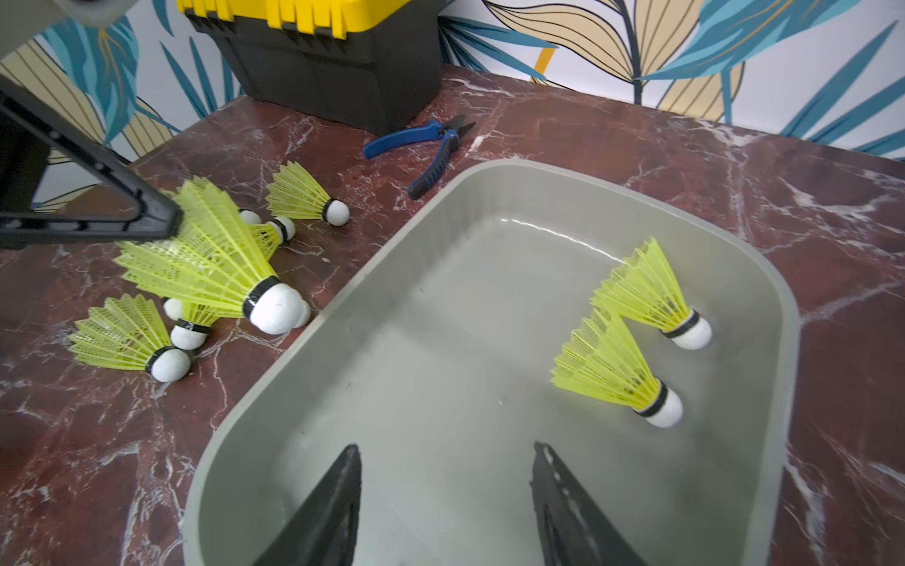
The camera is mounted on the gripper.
<question>How big is the gap between the gripper tips and the toolbox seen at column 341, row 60? I need it in centimetres.</question>
<answer>About 42.4 cm</answer>
<question>If the gripper moves 4 cm in the direction it points, is it still short of the small neon yellow-green plastic shuttlecock seen at column 601, row 368, or not? Reply YES or NO.</question>
<answer>YES</answer>
<question>In this wrist-cam shot, is the small neon yellow-green plastic shuttlecock seen at column 601, row 368 right of the fingers? Reply YES or NO.</question>
<answer>YES</answer>
